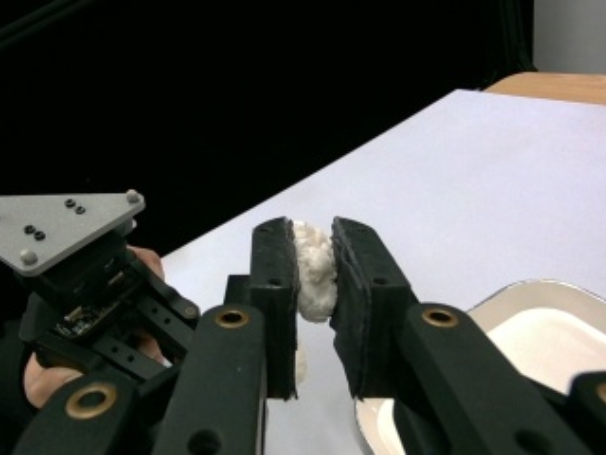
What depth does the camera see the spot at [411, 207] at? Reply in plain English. The picture puts the spot at [411, 207] at a depth of 41.2 cm.
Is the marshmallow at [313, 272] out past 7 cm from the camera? yes
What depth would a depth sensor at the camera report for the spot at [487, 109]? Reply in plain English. The depth of the spot at [487, 109] is 51.9 cm.
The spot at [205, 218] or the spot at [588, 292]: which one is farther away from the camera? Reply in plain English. When the spot at [205, 218] and the spot at [588, 292] are compared by camera distance, the farther is the spot at [205, 218].
